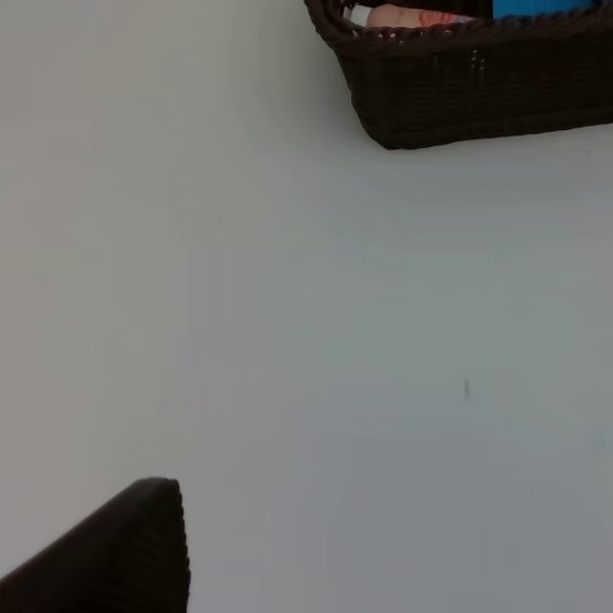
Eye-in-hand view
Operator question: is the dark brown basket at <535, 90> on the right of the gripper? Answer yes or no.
yes
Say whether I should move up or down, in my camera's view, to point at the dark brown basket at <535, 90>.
Up, toward the dark brown basket at <535, 90>.
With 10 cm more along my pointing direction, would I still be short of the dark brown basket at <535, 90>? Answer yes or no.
yes
